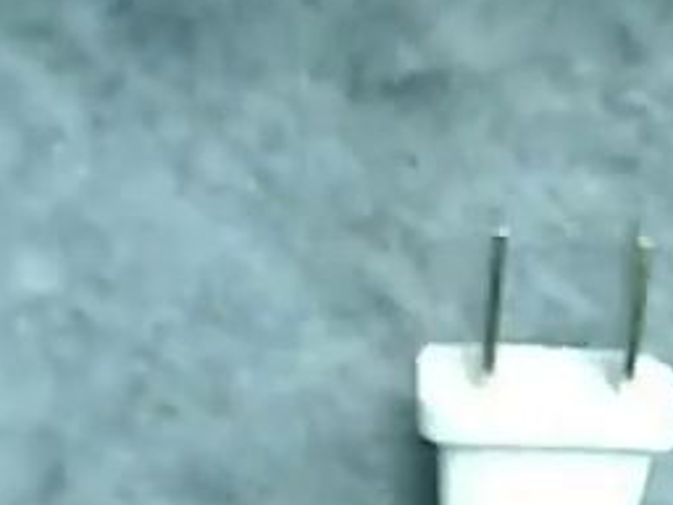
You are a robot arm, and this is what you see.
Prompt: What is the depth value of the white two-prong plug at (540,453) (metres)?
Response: about 0.106 metres

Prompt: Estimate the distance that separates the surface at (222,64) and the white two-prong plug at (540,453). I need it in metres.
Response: about 0.044 metres

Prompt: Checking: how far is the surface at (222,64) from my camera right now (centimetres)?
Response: about 10.8 centimetres

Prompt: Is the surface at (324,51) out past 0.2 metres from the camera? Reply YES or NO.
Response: NO

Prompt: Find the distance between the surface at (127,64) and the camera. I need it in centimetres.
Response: about 10.9 centimetres

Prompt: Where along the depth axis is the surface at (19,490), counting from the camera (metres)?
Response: about 0.123 metres

